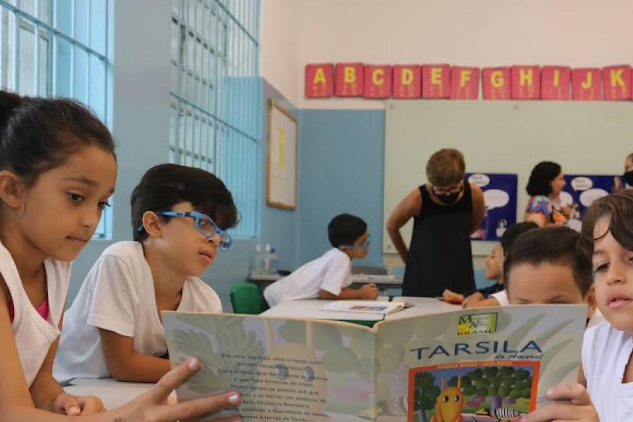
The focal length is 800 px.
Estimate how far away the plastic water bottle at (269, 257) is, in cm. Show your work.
Edge pixels: (269, 243), (270, 274)
True size ≈ 21.1 cm
Size in pixels = sqrt((270 - 269)^2 + (274 - 243)^2) = 31 px
Distance from the camera = focal length * true size / size in pixels = 800 * 21.1 / 31 = 544.5 cm
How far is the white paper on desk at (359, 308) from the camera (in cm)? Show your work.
Edge pixels: (324, 306), (404, 309)
True size ≈ 34.0 cm
Size in pixels = sqrt((404 - 324)^2 + (309 - 306)^2) = 80 px
Distance from the camera = focal length * true size / size in pixels = 800 * 34.0 / 80 = 340.0 cm
